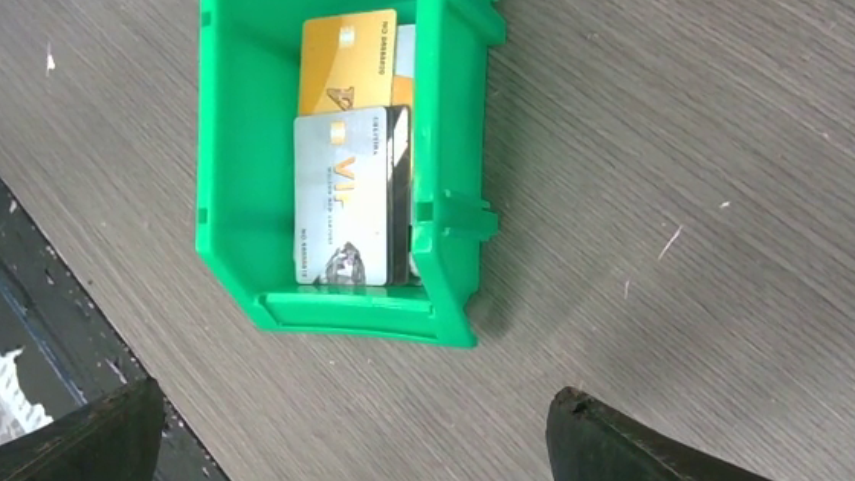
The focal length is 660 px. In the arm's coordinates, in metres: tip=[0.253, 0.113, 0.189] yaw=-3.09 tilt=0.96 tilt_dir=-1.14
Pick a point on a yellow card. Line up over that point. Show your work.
Yellow card: at (347, 41)
Spot straight below the gripper: (537, 357)
Offset right in the picture ≈ -0.086 m
Offset up in the picture ≈ 0.155 m
Picture right, in the arm's axes = (cos(yaw), sin(yaw)) = (cos(-3.09), sin(-3.09)) = (-0.999, -0.052)
Picture up, in the arm's axes = (-sin(yaw), cos(yaw)) = (0.052, -0.999)
Move = offset right × picture right + offset up × picture up = -0.086 × (-0.999, -0.052) + 0.155 × (0.052, -0.999) = (0.094, -0.150) m
Target = tip + move = (0.253, 0.113) + (0.094, -0.150) = (0.347, -0.037) m
Length of the move = √(0.094² + (-0.150)²) = 0.177 m
Lined up before moving (within 0.02 m)? 0.177 ≥ 0.02, so no
